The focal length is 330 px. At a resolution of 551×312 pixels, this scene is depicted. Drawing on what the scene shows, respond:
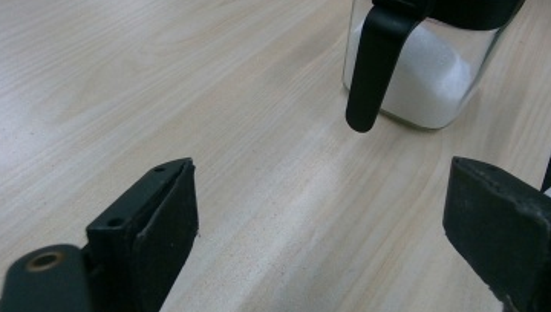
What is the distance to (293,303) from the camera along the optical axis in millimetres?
137

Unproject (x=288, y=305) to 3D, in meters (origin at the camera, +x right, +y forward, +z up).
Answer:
(0.005, 0.136, -0.061)

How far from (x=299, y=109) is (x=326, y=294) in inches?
4.28

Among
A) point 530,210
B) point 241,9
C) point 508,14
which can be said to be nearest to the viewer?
point 530,210

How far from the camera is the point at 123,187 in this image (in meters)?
0.174

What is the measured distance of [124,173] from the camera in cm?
17.9

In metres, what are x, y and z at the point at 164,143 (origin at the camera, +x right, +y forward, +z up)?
(-0.062, 0.191, 0.007)

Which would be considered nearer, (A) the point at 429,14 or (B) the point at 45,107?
(A) the point at 429,14

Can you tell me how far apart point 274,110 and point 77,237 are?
0.396 ft

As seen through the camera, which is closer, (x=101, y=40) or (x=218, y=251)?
(x=218, y=251)

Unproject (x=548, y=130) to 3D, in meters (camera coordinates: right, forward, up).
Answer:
(0.162, 0.186, 0.015)

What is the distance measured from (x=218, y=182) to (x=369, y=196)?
0.078m

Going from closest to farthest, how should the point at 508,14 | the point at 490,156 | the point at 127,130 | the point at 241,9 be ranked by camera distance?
the point at 508,14, the point at 490,156, the point at 127,130, the point at 241,9

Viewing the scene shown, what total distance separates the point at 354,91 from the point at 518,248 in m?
0.101

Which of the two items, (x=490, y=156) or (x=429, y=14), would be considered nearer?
(x=429, y=14)

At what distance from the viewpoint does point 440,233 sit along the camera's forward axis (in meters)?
0.151

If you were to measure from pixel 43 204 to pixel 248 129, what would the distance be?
0.109 meters

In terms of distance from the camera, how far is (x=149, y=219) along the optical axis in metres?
0.074

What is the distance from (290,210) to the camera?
0.533 ft

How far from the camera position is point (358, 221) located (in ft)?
0.516

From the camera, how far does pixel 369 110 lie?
15.6 cm

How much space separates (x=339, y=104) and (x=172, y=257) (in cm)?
15.0

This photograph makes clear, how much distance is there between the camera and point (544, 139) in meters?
0.181
